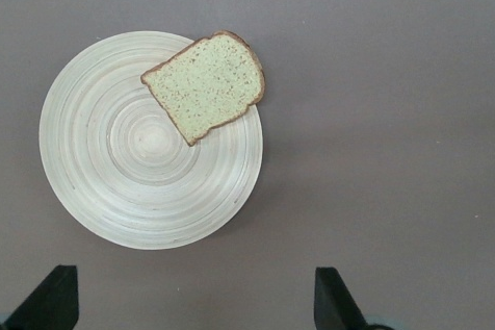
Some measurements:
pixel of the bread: (x=205, y=84)
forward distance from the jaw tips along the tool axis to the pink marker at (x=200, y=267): no pink marker in this image
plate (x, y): (x=121, y=171)
